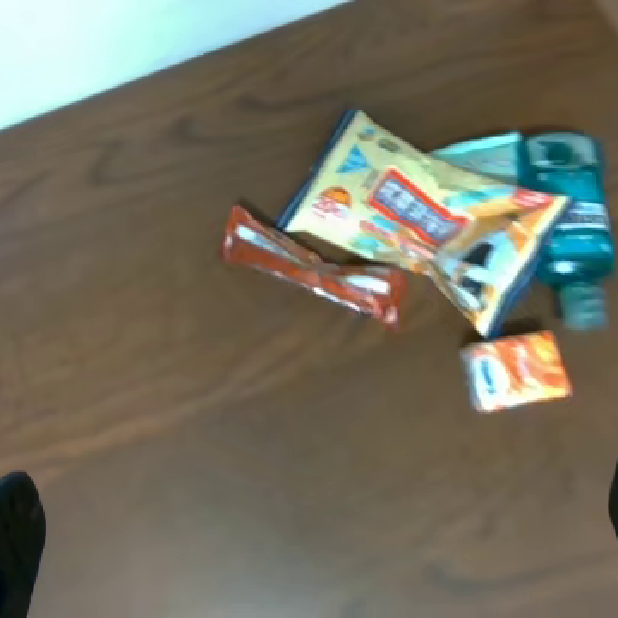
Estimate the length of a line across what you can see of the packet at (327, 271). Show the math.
Physical size ≈ 16.9 cm
Edge pixels: (225, 230), (399, 300)
Size in the image = √((399 - 225)² + (300 - 230)²) = 188 px
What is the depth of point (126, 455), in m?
0.474
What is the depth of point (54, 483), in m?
0.471
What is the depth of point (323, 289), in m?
0.461
